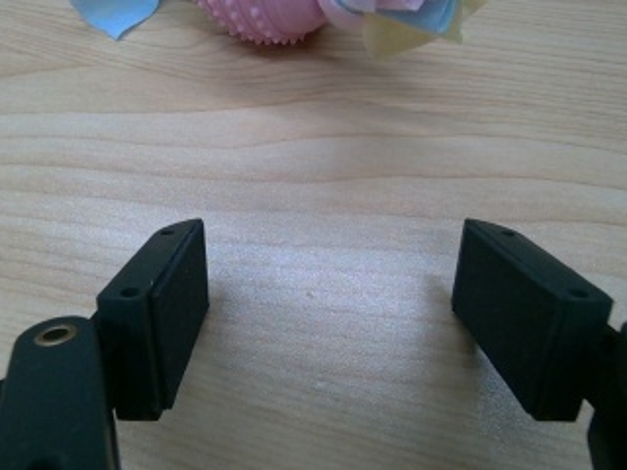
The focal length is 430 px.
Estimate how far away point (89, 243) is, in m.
0.11
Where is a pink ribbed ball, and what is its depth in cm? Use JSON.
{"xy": [271, 22], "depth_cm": 13.1}
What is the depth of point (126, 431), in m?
0.09
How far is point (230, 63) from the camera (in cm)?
14.9
